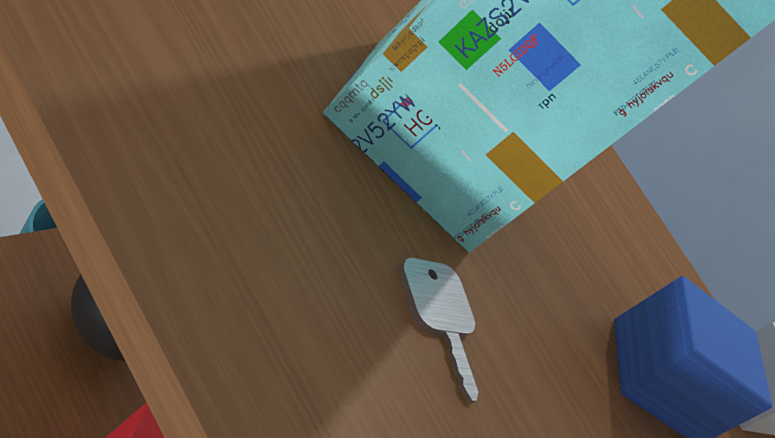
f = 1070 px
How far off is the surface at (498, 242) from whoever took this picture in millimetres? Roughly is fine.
388

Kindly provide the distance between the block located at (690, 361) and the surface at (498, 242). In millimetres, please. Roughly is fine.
79

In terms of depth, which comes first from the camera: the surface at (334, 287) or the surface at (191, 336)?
surface at (191, 336)

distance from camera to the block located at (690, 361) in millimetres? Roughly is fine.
369

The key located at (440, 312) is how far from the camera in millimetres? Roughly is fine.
335

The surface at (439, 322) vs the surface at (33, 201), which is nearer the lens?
surface at (439, 322)

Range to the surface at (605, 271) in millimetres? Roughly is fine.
430

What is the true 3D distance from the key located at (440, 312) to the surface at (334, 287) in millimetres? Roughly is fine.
40

